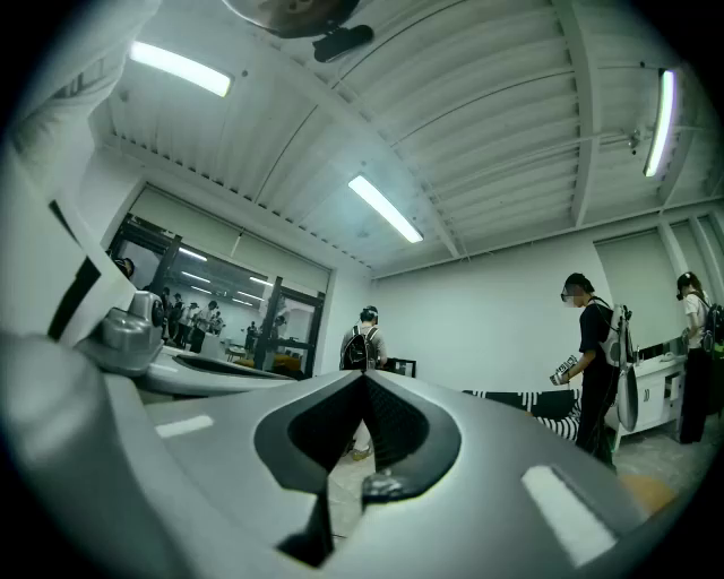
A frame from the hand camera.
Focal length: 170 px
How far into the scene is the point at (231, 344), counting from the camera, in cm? 206.5
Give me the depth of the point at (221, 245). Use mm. 2055
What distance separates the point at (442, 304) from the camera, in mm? 2652
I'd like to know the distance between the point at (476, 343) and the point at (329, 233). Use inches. 111.1
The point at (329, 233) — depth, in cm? 274.4
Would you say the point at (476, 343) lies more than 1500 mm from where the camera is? Yep.
